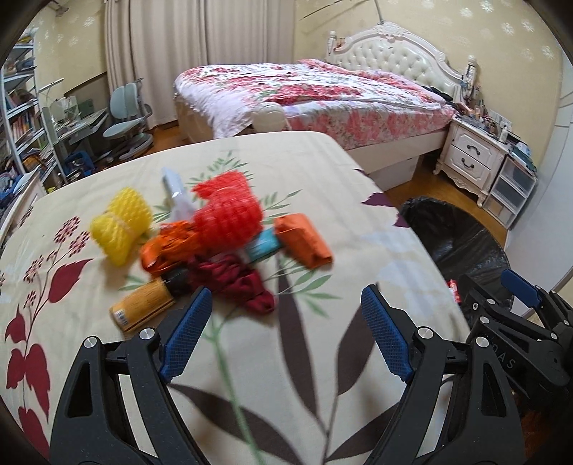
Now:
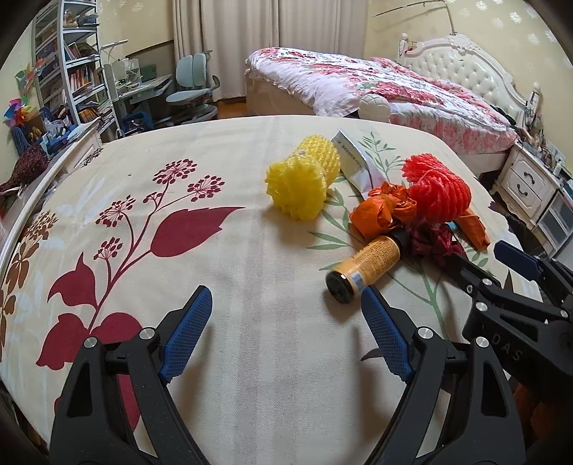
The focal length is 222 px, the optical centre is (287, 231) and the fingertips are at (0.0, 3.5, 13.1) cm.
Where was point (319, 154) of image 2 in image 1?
[119, 208]
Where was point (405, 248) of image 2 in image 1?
[182, 285]
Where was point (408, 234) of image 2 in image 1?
[185, 271]
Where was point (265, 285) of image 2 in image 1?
[93, 320]
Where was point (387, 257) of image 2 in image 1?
[150, 298]
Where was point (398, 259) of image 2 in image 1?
[169, 298]
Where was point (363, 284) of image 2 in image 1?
[126, 322]
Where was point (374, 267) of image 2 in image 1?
[134, 308]
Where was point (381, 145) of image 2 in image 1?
[231, 164]
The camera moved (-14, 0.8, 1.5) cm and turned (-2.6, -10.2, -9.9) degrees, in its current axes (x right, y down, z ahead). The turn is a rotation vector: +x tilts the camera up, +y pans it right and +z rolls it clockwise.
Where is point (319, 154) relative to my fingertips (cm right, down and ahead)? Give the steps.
In image 1: (119, 208)
Lens distortion: too large to triangulate
Estimated depth ≈ 16.5 cm
Right of the camera ≈ 2.5 cm
Down from the camera ≈ -6.0 cm
Offset = (right, down, depth) - fingertips = (2.5, -6.0, 16.5) - (0.0, 3.5, 13.1) = (2.5, -9.5, 3.4) cm
Between the fingers? no
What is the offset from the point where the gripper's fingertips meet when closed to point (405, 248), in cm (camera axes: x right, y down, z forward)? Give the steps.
In image 1: (182, 285)
Lens distortion: too large to triangulate
Estimated depth ≈ 13.6 cm
Right of the camera ≈ 8.1 cm
Down from the camera ≈ 1.2 cm
Offset = (right, down, depth) - fingertips = (8.1, 1.2, 13.6) - (0.0, 3.5, 13.1) = (8.1, -2.3, 0.5) cm
Between the fingers? no
